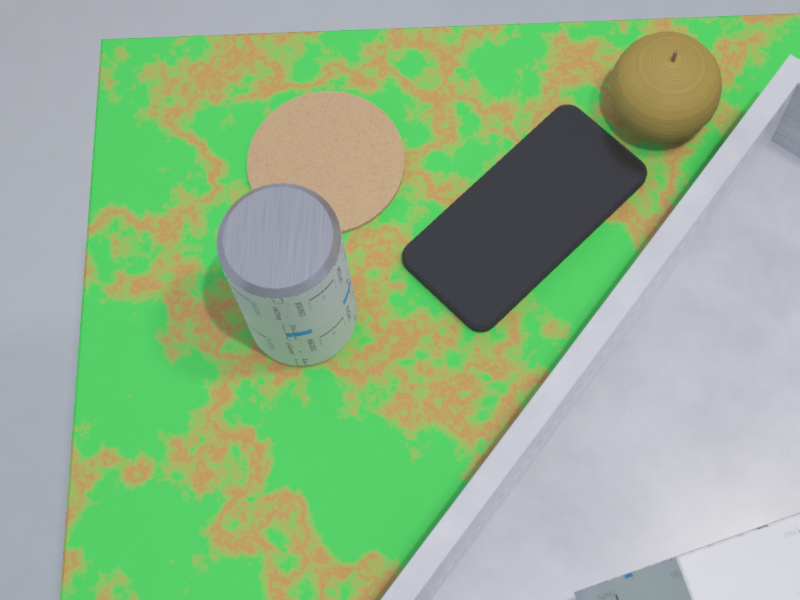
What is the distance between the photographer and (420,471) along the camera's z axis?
0.767 metres

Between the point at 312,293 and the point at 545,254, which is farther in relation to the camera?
the point at 545,254

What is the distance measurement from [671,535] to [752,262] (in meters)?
0.176

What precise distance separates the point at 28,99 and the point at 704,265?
138.7 cm

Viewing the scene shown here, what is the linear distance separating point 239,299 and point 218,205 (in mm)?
136

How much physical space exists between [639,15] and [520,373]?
1.289 m

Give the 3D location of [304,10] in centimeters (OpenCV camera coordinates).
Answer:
(-14.3, -43.4, 198.1)

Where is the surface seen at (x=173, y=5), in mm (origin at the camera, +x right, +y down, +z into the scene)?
(-342, -445, 1994)

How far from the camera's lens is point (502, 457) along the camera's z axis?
691 millimetres

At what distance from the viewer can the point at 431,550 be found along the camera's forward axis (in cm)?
67.5

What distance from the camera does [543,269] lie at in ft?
2.621

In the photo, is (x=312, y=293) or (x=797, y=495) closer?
(x=312, y=293)

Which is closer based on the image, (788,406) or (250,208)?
(250,208)

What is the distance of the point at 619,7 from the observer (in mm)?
1959

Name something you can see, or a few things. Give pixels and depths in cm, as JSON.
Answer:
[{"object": "can", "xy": [289, 272], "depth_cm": 68.2}, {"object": "phone", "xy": [523, 217], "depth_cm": 81.2}]

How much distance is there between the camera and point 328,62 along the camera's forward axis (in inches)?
34.08

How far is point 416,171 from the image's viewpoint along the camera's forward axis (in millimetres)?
835

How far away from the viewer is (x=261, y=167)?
836 mm
